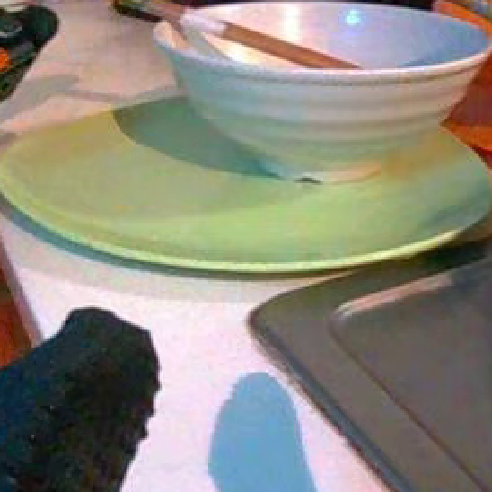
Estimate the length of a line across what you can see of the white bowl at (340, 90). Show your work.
Actual span ≈ 12.2 cm
Opposite edges: (185, 90), (465, 90)
Span in pixels = 465 - 185 = 280 px
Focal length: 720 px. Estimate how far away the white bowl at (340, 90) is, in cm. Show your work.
Distance from the camera = focal length · actual span / span in pixels = 720 · 12.2 / 280 = 31.4 cm
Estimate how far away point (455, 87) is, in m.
0.309
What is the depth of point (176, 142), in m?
0.386
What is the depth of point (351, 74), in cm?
27.8
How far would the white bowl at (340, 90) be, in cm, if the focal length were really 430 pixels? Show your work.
Distance from the camera = focal length · actual span / span in pixels = 430 · 12.2 / 280 = 18.7 cm
